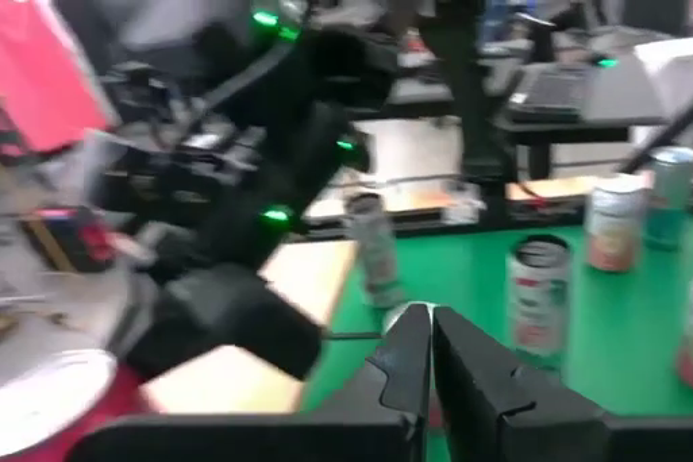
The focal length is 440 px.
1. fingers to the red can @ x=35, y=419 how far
About 17.4 centimeters
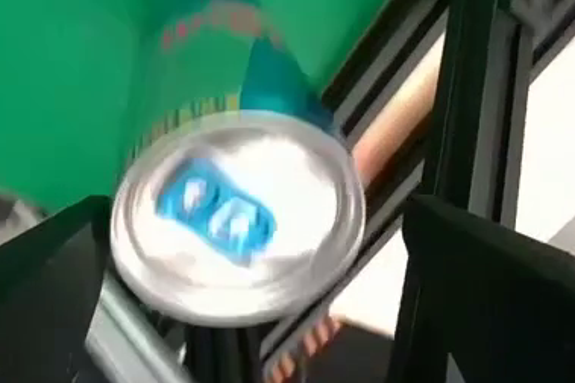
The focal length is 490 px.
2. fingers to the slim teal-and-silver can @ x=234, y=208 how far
About 1.2 centimeters
